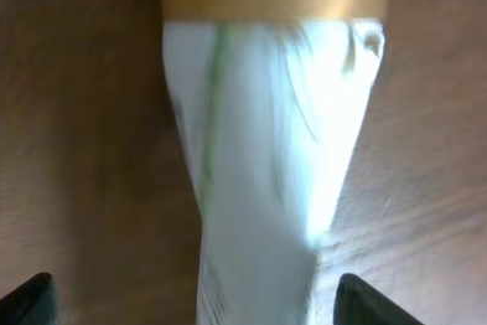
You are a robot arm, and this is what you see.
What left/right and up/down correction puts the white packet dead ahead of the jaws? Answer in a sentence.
For the TCP to aim directly at the white packet, the required in-plane correction is 0.7 inches to the right and 1.9 inches up.
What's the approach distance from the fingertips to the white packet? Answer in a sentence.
Depth-wise, along the approach, the white packet lies in front of the fingers by 0.6 inches.
